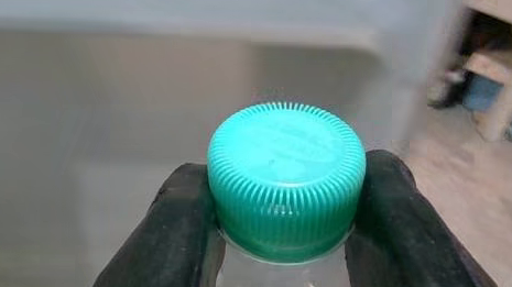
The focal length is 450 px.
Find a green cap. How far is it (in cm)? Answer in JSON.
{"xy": [286, 163], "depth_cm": 8.2}
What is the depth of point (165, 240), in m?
0.067
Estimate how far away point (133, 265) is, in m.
0.064
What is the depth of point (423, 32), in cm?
19.3
